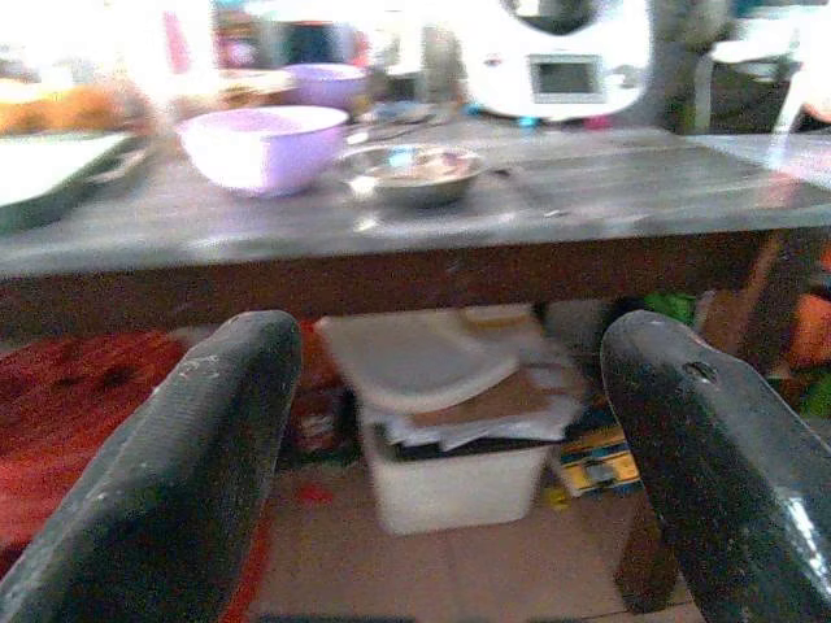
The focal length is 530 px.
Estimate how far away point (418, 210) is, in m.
0.445
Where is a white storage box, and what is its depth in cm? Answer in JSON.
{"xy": [477, 489], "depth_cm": 92.9}
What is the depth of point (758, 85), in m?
0.850
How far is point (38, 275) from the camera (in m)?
0.385
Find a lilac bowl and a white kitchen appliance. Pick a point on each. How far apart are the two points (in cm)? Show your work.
Lilac bowl: pixel (257, 152), depth ≈ 43.3 cm
White kitchen appliance: pixel (547, 59), depth ≈ 78.5 cm
Offset in the image plane ≈ 40.6 cm
Depth offset = 78.5 - 43.3 = 35.2 cm
Total distance = √(offset in the image plane² + depth offset²) = √(40.6² + 35.2²) = 53.7 cm
